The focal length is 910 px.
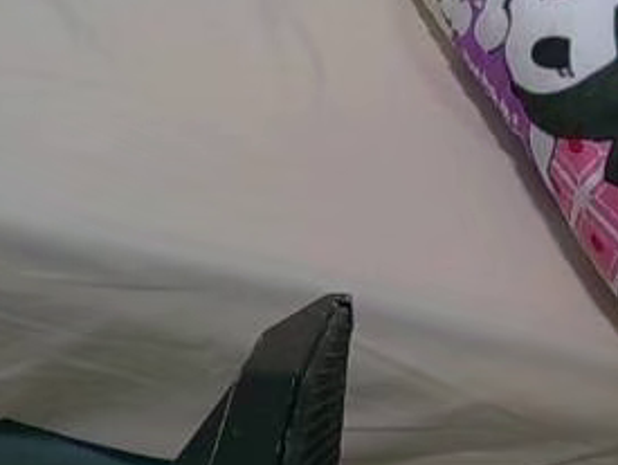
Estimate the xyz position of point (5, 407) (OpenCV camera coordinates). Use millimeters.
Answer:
(-167, 98, 549)

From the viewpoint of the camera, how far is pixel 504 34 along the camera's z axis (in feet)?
1.393

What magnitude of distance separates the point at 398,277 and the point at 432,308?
22 millimetres

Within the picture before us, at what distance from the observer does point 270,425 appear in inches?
3.32

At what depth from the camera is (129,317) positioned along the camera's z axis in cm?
46.4

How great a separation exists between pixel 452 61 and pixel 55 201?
0.708 ft

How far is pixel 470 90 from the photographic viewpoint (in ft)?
1.592

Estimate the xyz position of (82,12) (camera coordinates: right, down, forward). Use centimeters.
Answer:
(-12.0, -11.9, 51.7)

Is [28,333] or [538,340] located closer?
[538,340]

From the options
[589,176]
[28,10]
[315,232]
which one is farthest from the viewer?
[28,10]

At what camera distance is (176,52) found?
1.647 ft

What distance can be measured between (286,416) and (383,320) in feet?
1.129

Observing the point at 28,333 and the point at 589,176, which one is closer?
the point at 589,176

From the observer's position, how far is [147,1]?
0.523 metres

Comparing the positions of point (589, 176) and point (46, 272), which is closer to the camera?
point (589, 176)

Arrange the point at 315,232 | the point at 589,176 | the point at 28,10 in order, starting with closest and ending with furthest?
the point at 589,176 < the point at 315,232 < the point at 28,10

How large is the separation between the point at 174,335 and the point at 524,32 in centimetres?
22.3

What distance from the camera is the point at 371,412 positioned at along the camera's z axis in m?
0.461

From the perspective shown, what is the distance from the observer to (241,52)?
501 millimetres

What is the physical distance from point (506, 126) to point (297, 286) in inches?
5.52

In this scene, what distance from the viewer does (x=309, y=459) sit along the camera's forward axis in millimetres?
87

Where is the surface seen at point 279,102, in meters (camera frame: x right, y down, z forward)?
(-0.013, -0.067, 0.483)

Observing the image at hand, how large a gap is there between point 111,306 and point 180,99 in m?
0.110
